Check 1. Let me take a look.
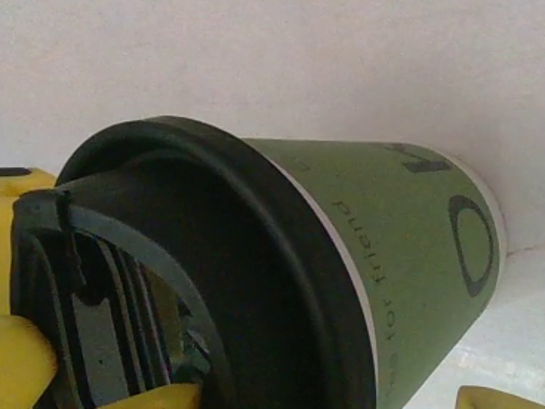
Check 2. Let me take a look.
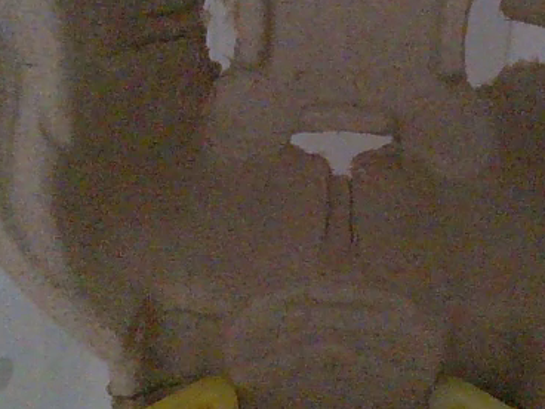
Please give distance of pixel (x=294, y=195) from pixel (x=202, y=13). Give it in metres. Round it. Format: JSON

{"value_m": 0.03}

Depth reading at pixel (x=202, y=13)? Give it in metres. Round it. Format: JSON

{"value_m": 0.10}

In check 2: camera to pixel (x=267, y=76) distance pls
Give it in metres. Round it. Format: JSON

{"value_m": 0.11}

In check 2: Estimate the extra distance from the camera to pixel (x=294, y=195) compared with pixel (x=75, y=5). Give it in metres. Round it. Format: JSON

{"value_m": 0.02}

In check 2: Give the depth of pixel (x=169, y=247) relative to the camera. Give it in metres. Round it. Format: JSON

{"value_m": 0.09}

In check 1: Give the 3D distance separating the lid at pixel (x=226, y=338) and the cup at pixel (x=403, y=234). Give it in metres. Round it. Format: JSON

{"value_m": 0.05}

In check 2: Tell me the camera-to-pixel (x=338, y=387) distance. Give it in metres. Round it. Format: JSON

{"value_m": 0.09}

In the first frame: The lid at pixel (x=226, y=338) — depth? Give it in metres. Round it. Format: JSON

{"value_m": 0.08}

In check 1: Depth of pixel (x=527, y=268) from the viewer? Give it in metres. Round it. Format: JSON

{"value_m": 0.17}

